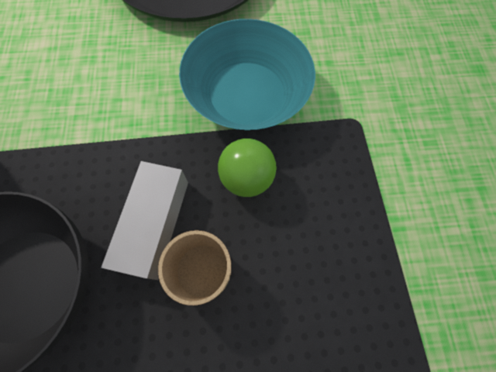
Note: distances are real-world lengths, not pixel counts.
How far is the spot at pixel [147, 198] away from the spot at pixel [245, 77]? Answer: about 18.8 cm
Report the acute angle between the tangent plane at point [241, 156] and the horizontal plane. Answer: about 11°
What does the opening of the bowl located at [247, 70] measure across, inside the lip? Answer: about 14.2 cm
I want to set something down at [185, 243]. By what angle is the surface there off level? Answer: about 88°
